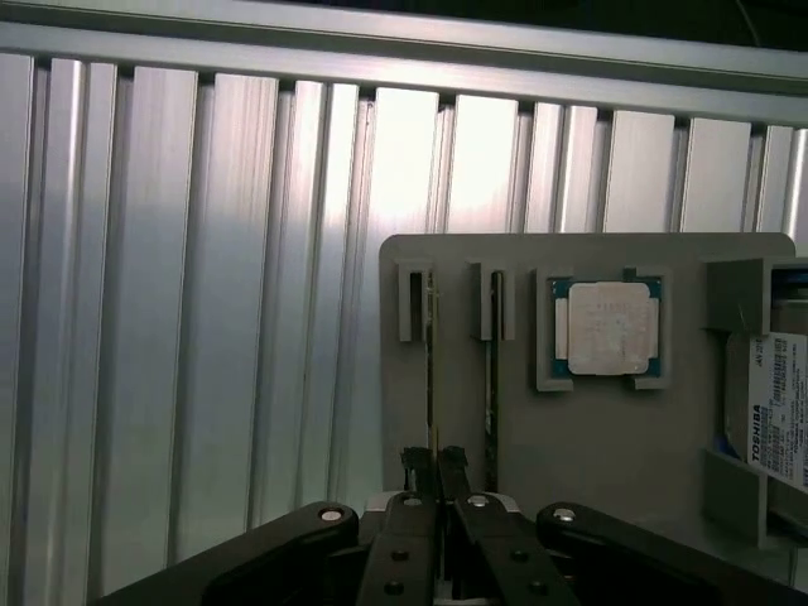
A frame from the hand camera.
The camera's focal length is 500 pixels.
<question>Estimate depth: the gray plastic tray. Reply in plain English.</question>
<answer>Close to 246 mm.</answer>
